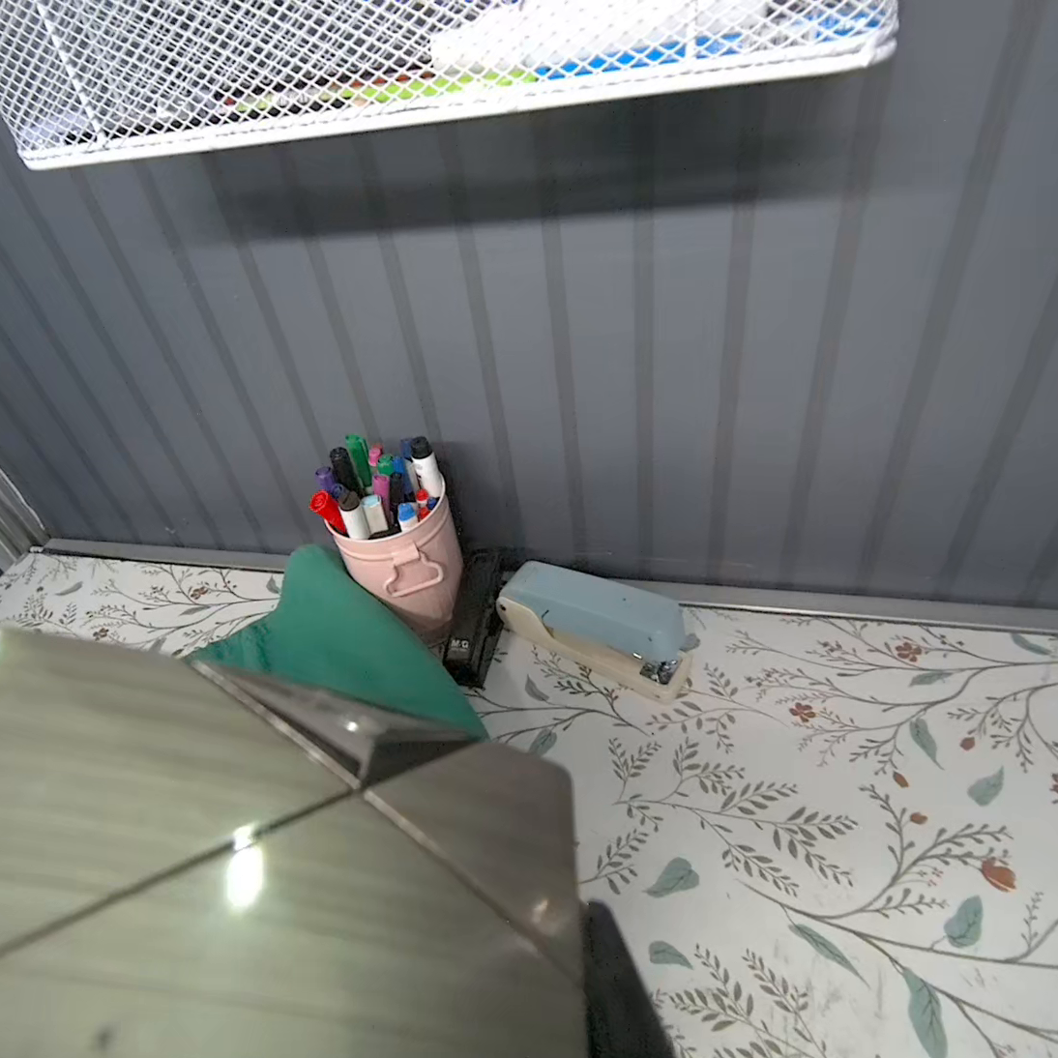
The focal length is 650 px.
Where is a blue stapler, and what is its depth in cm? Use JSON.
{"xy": [602, 622], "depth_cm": 45.5}
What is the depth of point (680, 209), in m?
0.380
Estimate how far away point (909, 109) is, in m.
0.326
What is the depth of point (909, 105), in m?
0.325
